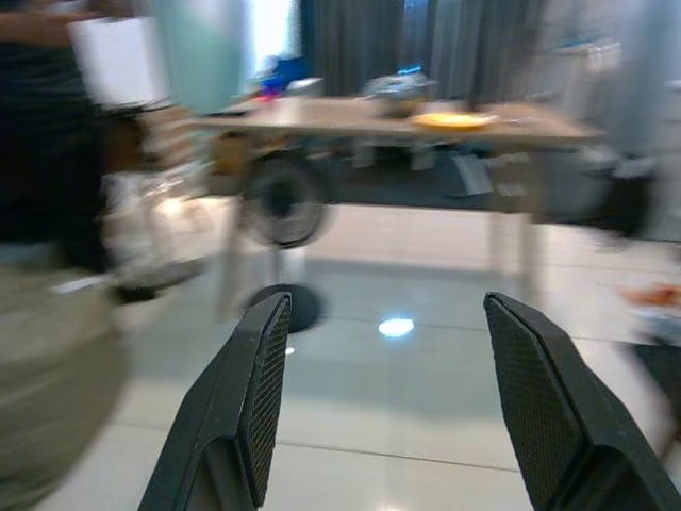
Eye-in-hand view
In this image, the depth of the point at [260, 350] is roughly 3 inches.
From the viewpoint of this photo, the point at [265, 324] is 4 inches away.
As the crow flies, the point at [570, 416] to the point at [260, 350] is 2 inches.
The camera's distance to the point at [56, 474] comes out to 36 inches.
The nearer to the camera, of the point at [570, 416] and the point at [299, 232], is the point at [570, 416].
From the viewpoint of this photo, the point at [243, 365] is 3 inches away.
